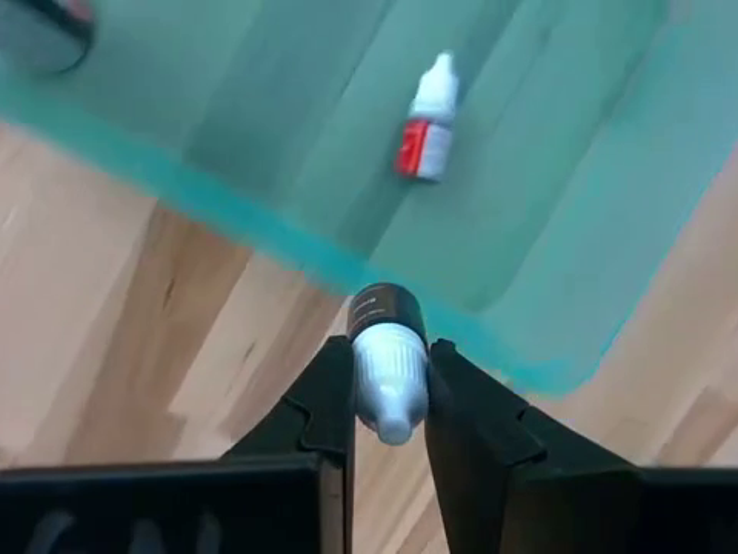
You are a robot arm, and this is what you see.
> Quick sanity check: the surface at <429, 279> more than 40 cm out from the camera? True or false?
False.
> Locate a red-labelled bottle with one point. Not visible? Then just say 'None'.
<429, 119>
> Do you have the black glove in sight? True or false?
False.
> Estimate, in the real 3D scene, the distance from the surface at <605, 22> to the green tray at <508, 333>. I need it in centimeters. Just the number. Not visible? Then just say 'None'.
13.8
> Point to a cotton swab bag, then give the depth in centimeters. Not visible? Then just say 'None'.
None
